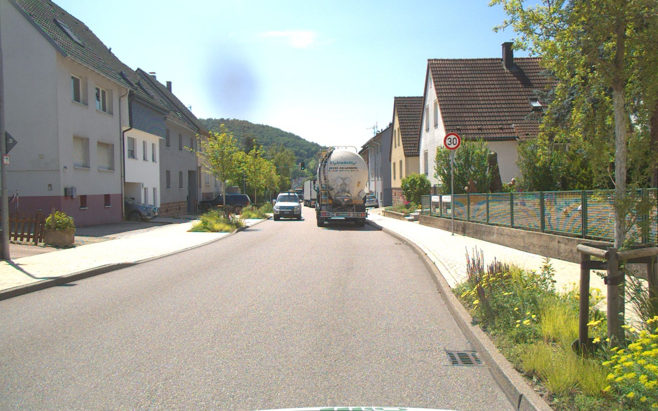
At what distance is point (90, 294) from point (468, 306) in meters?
5.78

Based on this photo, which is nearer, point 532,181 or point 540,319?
point 540,319

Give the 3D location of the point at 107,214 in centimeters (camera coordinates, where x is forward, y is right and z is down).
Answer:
(2775, -1137, 58)

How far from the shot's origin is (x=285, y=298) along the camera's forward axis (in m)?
8.38

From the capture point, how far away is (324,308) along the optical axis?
24.9ft

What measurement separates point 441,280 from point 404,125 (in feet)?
124

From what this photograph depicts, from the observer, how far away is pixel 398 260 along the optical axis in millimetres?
13595

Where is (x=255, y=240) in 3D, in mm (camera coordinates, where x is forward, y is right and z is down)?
(19245, -2759, 1276)

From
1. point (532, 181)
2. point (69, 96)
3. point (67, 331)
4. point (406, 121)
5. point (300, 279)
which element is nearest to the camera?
point (67, 331)

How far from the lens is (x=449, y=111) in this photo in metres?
31.8

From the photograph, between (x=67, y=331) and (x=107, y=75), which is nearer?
(x=67, y=331)

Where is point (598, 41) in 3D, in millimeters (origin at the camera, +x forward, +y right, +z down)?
(4259, 2036, -1177)

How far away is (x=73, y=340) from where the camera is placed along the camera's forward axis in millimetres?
5970

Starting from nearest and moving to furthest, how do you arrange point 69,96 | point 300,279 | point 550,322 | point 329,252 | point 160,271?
1. point 550,322
2. point 300,279
3. point 160,271
4. point 329,252
5. point 69,96

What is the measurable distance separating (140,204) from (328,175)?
38.2ft

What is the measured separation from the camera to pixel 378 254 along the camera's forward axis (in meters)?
15.0

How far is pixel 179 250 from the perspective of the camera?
15300 mm

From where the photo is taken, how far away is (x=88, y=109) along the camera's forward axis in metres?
25.6

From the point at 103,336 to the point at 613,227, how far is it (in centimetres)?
879

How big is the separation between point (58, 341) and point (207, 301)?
2556 mm

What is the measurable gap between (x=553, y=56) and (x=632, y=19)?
0.60 metres

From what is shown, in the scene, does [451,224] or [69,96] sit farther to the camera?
[69,96]

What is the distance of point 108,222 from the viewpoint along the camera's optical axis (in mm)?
27815
